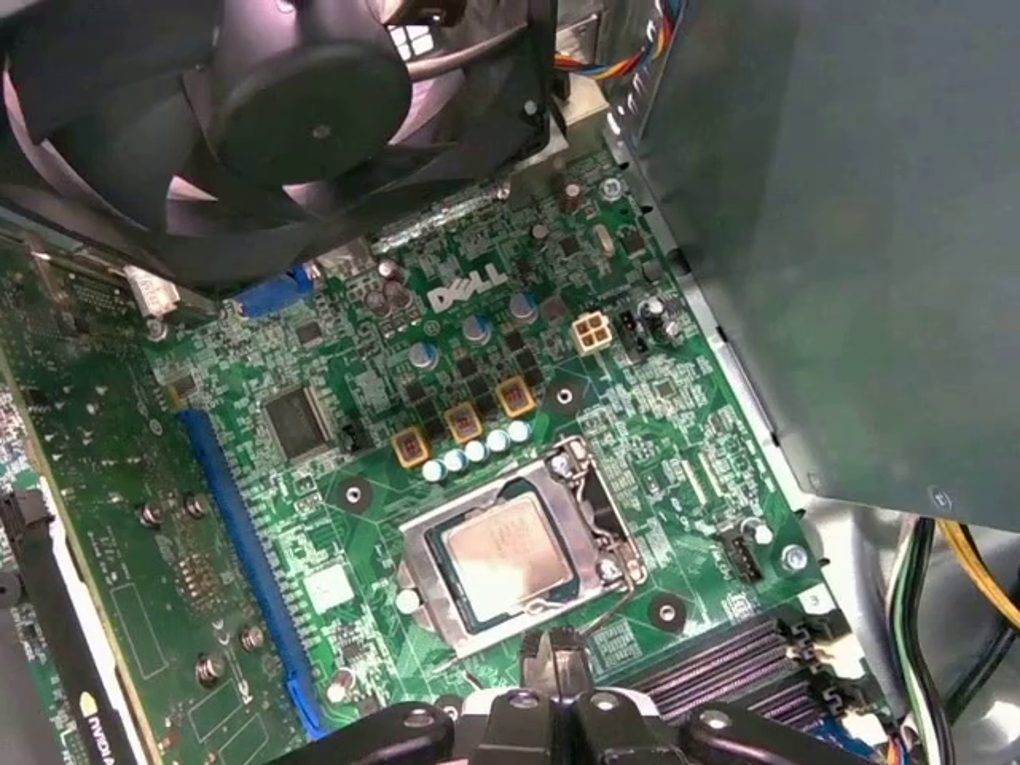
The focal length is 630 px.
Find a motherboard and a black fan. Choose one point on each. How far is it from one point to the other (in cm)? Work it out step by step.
Motherboard: pixel (431, 453), depth: about 20.0 cm
Black fan: pixel (225, 139), depth: about 10.4 cm
Difference across the image: about 6.6 cm
Depth difference = 20.0 - 10.4 = 9.6 cm
Total distance = sqrt(difference across the image^2 + depth difference^2) = sqrt(6.6^2 + 9.6^2) = 11.6 cm
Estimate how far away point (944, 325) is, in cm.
10.9
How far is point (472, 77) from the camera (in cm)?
14.0
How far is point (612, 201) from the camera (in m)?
0.208
